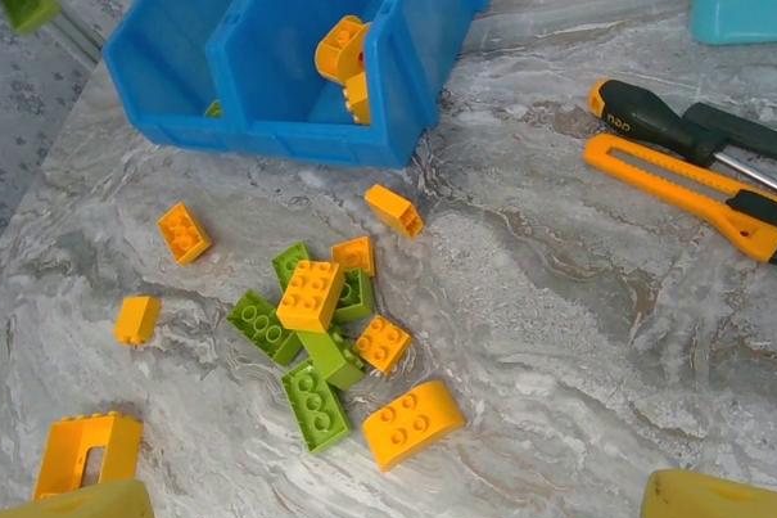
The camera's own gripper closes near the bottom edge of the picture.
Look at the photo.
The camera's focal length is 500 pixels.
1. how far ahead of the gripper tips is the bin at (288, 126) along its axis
Around 37 cm
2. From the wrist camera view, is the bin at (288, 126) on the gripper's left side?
Yes
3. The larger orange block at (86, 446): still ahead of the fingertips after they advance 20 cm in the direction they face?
Yes
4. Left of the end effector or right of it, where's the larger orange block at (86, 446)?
Left
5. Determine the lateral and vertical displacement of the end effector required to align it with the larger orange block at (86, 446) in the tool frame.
26 cm left / 21 cm down
